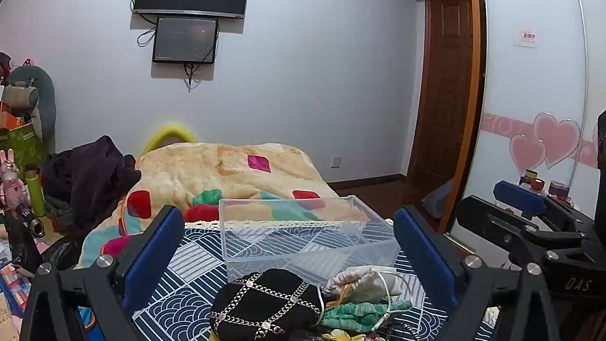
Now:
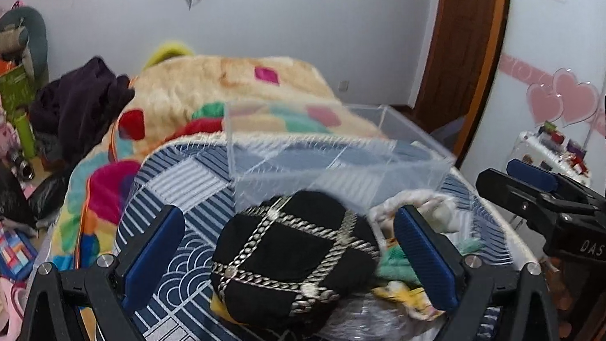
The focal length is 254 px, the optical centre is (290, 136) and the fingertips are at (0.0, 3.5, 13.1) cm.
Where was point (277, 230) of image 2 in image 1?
[252, 293]
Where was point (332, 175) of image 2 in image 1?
[305, 255]
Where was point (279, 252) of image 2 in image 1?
[252, 305]
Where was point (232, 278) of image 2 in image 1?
[222, 319]
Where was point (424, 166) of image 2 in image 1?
[389, 244]
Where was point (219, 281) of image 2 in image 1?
[214, 322]
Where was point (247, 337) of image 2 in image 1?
out of view
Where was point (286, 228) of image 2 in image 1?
[257, 292]
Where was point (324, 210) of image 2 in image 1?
[285, 282]
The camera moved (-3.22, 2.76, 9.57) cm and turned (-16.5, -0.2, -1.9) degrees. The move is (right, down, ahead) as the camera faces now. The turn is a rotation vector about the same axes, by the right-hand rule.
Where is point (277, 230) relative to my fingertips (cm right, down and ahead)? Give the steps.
In image 1: (252, 293)
Lens distortion: too large to triangulate
Estimated depth ≈ 14.6 cm
Right of the camera ≈ -0.8 cm
Down from the camera ≈ 5.7 cm
Offset = (right, down, depth) − fingertips = (-0.8, 5.7, 14.6) − (0.0, 3.5, 13.1) = (-0.8, 2.2, 1.5) cm
If I closed now, would that point be between the fingertips? no
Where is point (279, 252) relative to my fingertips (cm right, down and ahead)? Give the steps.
In image 1: (252, 305)
Lens distortion: too large to triangulate
Estimated depth ≈ 13.3 cm
Right of the camera ≈ -0.6 cm
Down from the camera ≈ 6.6 cm
Offset = (right, down, depth) − fingertips = (-0.6, 6.6, 13.3) − (0.0, 3.5, 13.1) = (-0.6, 3.1, 0.2) cm
If I closed now, would that point be between the fingertips? no
